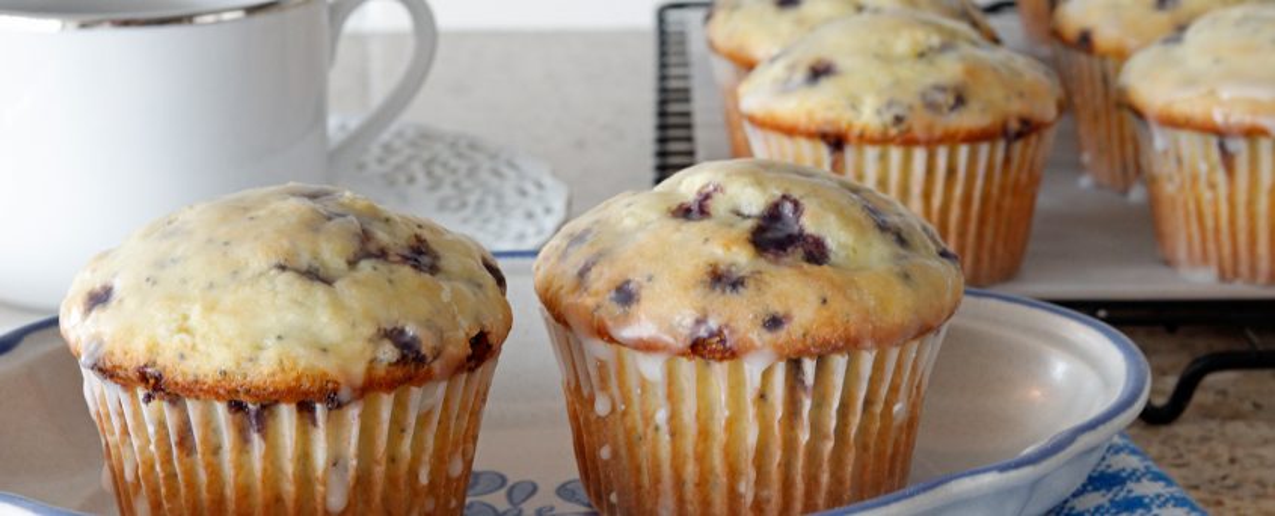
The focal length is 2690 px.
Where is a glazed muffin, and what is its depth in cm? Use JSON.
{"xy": [915, 124], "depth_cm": 60.2}
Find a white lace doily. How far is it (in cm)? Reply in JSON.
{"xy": [462, 184], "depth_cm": 66.5}
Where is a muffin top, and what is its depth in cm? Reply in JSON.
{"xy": [287, 302], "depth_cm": 46.4}
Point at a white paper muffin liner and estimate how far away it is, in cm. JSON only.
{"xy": [942, 189], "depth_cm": 62.1}
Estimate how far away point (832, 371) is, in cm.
48.8
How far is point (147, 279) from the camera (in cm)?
46.9
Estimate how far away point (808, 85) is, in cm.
61.0
